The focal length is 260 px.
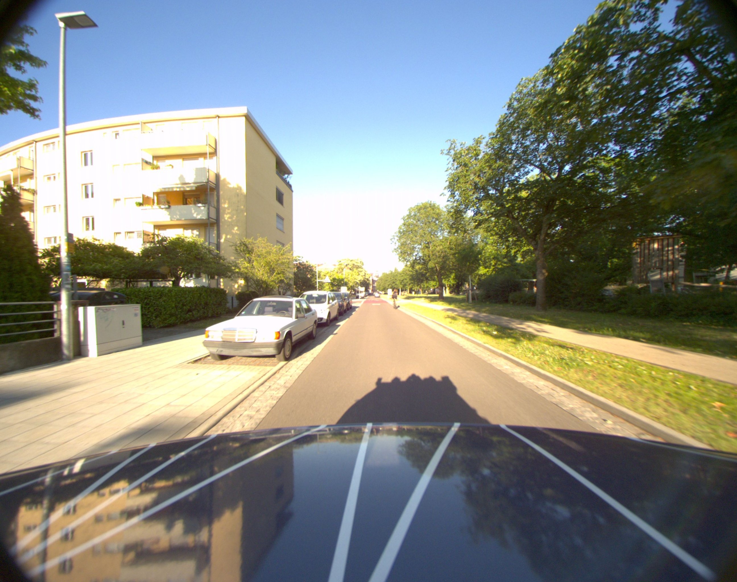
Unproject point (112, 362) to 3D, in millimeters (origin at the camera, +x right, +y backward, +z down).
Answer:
(-5732, -5769, 1519)

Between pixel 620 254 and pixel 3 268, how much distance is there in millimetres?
52276

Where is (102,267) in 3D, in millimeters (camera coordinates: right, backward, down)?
(-10968, -10604, -1077)

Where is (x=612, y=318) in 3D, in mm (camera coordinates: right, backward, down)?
(9300, -9928, 949)

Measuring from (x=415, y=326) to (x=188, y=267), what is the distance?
9.88 m

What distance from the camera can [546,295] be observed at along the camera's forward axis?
14614 millimetres

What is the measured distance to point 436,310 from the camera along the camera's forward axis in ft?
63.7

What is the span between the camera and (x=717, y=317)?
7670 mm

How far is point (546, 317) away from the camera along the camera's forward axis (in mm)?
12026

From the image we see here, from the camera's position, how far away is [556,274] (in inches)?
556

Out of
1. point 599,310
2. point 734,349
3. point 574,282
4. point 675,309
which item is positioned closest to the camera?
point 734,349

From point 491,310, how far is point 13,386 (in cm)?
1839

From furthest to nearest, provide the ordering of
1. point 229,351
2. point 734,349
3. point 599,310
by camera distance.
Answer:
point 599,310 > point 734,349 > point 229,351

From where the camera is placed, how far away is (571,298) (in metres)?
13.0

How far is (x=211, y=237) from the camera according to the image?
20.3 meters

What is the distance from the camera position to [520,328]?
972 cm

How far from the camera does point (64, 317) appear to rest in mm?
5255

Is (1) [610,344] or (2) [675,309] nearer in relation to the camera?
(1) [610,344]

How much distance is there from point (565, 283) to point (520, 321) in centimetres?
385

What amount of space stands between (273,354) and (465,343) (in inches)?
225

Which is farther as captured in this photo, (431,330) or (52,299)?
(431,330)

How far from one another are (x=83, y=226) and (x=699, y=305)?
37933 millimetres

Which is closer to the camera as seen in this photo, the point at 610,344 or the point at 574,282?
the point at 610,344
